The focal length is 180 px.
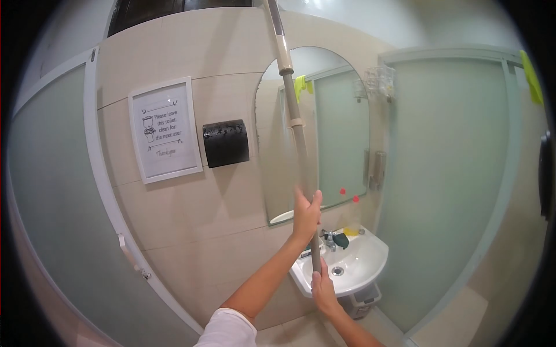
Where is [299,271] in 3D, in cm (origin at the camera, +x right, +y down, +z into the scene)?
(8.0, 41.3, 68.1)

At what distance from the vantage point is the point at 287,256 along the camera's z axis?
34.2cm

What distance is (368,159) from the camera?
87.2 centimetres

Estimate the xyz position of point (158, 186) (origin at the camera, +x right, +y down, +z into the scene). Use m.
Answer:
(-0.437, 0.043, 0.531)

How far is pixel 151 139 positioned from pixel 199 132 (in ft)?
0.569

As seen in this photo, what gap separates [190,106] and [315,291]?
0.649 metres

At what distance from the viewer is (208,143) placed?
45.4 centimetres

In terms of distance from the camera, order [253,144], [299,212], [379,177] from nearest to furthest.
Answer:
[299,212] → [253,144] → [379,177]

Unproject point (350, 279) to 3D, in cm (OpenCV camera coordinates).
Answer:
(35.1, 52.8, 73.9)

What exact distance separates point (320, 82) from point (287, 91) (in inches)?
42.89

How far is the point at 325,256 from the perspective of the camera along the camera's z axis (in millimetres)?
815

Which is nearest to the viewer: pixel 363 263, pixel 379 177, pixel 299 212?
pixel 299 212

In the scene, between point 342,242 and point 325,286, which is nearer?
point 325,286

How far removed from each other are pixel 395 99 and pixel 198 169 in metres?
0.961

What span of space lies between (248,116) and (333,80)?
808 mm

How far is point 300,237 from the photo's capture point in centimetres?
35.2

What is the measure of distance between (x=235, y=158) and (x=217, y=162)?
5.1 centimetres

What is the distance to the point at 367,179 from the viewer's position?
0.901 m

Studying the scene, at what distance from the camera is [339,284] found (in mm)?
743

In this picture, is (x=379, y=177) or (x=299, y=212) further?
(x=379, y=177)

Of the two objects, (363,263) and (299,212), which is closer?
(299,212)

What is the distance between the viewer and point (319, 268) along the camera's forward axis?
400 mm

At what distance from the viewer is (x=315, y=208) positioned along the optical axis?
0.365 meters
